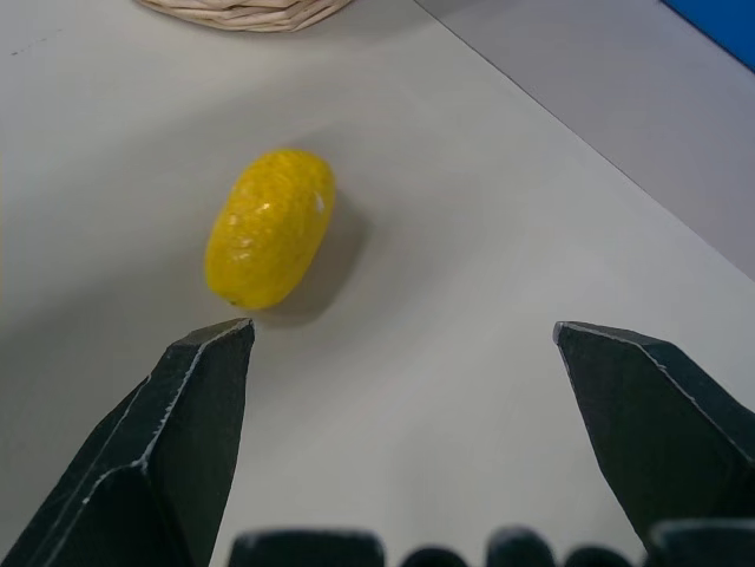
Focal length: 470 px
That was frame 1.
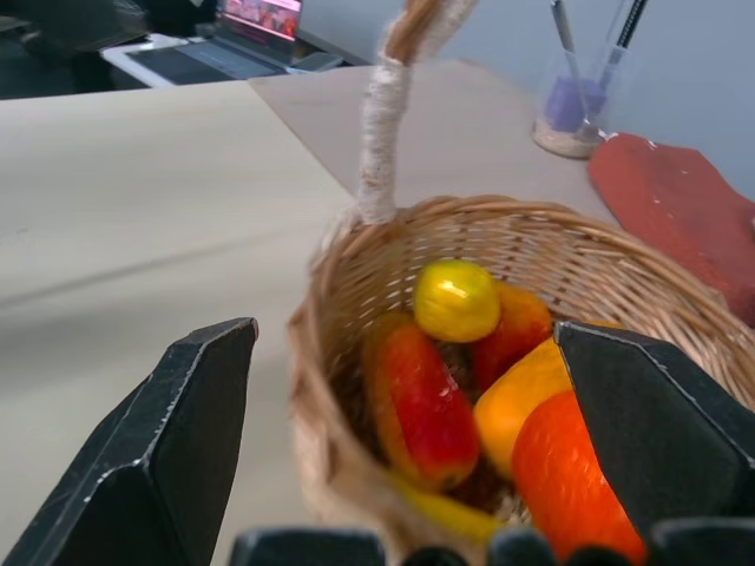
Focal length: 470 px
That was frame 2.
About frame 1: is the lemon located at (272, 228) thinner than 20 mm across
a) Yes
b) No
b) No
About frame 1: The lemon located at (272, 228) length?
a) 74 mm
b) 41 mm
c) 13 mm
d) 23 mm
a) 74 mm
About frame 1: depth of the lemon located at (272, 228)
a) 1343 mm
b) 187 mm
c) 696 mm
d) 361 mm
b) 187 mm
